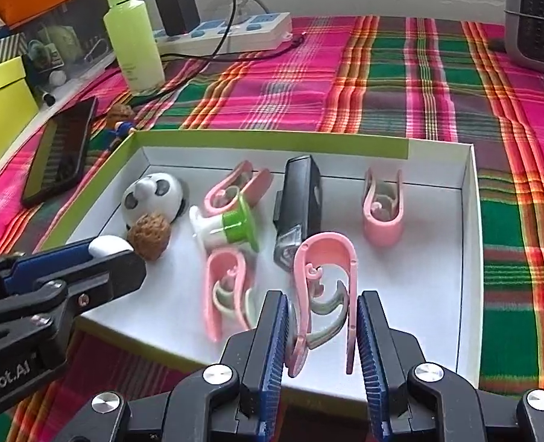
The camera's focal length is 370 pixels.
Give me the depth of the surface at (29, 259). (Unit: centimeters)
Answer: It's 14.4cm away.
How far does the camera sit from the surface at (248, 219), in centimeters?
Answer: 19.0cm.
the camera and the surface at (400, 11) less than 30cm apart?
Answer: no
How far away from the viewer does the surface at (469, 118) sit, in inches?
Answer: That's 9.9in.
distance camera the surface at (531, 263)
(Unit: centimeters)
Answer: About 16.2cm from the camera.
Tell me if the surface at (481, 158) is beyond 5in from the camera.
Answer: yes
